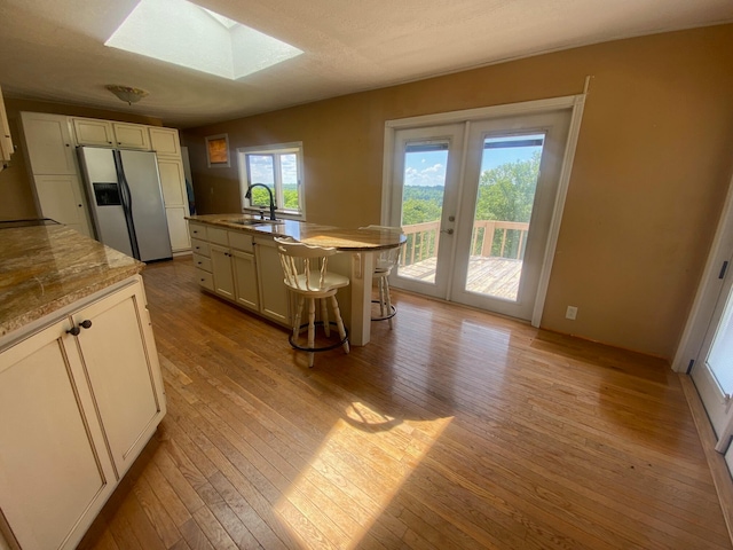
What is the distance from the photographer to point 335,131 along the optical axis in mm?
3766

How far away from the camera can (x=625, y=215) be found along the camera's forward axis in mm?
2285

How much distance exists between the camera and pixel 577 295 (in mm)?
2580

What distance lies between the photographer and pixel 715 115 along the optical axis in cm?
193

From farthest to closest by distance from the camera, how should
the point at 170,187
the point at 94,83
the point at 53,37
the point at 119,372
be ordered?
the point at 170,187 → the point at 94,83 → the point at 53,37 → the point at 119,372

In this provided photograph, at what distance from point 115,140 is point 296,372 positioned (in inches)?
183

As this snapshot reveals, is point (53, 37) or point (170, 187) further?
point (170, 187)

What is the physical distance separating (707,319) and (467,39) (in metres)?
2.61

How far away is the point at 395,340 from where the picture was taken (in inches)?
99.4

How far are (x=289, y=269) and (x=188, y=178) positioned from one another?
5538mm

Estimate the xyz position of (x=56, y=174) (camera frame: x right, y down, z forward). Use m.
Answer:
(-4.09, -1.32, 3.92)

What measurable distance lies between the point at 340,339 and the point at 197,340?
3.95 ft

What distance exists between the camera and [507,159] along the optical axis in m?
2.76

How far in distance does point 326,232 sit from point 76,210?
13.1 feet

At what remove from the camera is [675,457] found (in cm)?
149

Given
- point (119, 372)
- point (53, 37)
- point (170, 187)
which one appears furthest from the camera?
point (170, 187)

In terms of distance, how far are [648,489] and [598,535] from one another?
16.1 inches

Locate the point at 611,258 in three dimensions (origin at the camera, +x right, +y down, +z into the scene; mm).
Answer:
(1966, -134, 2391)

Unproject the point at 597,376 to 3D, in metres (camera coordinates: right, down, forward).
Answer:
(1.64, 0.72, 2.12)

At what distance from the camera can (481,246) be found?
3.07m

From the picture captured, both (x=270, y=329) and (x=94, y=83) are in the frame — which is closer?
(x=270, y=329)

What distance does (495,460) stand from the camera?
1.46m

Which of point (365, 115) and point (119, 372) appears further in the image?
point (365, 115)
